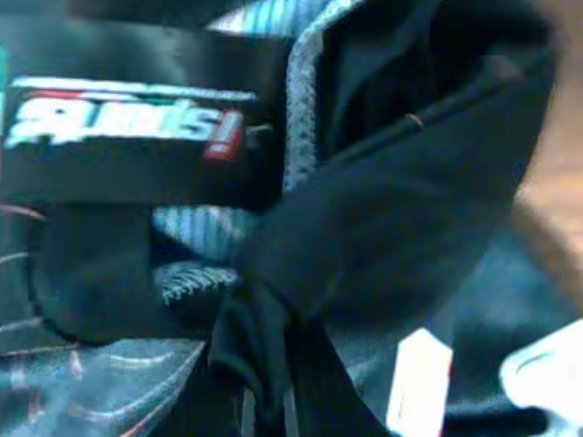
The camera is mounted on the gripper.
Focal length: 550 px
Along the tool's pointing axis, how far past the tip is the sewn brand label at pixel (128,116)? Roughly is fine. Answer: Around 53mm forward.
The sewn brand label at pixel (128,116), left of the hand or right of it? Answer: Left.
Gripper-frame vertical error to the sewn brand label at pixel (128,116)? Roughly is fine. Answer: Move 20mm up.
